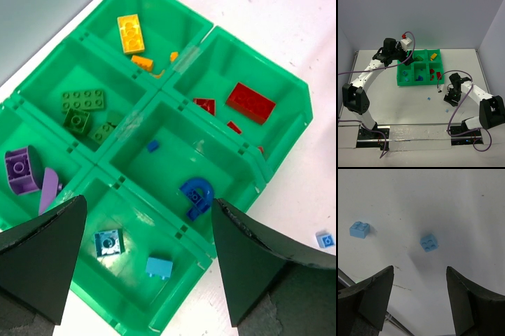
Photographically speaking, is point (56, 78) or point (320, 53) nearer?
point (56, 78)

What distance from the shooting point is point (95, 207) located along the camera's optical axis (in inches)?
14.85

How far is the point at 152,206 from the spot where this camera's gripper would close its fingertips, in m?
0.16

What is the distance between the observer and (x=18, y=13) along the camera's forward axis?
1.205 feet

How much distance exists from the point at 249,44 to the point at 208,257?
34.1cm

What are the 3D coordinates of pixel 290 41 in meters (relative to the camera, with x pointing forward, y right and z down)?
(0.453, 0.200, -0.208)

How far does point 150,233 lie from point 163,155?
11.1cm

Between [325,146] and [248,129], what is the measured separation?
4.67 inches

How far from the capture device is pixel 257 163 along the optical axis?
0.33 m

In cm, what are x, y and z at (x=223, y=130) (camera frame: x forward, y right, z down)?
(32.8, 6.6, -4.4)

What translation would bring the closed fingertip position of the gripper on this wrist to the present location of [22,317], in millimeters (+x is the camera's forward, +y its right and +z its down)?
(-68, -33, 27)

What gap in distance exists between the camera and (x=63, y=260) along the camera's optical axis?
11.5 centimetres

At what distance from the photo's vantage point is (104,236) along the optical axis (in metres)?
0.36

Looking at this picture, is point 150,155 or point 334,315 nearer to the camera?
point 334,315

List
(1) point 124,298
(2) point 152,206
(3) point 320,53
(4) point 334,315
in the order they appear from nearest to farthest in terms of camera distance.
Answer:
(4) point 334,315
(2) point 152,206
(1) point 124,298
(3) point 320,53

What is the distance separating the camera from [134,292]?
1.166 ft

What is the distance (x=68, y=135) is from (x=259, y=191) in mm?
249

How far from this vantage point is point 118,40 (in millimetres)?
438

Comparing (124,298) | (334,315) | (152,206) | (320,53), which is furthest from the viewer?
(320,53)

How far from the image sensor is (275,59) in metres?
0.44

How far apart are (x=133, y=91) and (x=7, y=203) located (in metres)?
0.22

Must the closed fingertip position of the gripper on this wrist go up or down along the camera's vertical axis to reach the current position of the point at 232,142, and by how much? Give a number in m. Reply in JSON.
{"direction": "up", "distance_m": 0.049}

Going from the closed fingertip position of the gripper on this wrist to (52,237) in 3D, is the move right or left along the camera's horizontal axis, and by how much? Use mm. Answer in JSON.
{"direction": "left", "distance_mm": 33}

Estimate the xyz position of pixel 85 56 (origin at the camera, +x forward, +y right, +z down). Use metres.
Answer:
(0.376, -0.114, -0.155)

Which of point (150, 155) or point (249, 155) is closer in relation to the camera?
point (249, 155)

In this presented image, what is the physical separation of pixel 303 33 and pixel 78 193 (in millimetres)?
437

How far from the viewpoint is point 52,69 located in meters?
0.39
